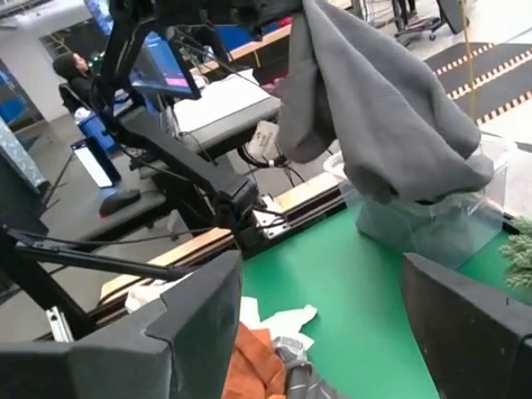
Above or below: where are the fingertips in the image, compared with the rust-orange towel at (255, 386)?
The fingertips appear above the rust-orange towel at (255, 386) in the image.
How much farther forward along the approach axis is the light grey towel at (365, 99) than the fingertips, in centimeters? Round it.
Estimated 36 centimeters.
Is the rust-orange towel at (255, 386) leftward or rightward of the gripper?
Going by the photo, left.
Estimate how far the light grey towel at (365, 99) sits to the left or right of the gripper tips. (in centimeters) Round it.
That's 8 centimeters to the right.
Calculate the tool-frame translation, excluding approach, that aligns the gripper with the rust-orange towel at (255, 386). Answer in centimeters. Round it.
It's 5 centimeters to the left and 31 centimeters down.
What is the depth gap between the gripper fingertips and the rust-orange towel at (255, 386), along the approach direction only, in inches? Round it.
Looks like 10 inches.
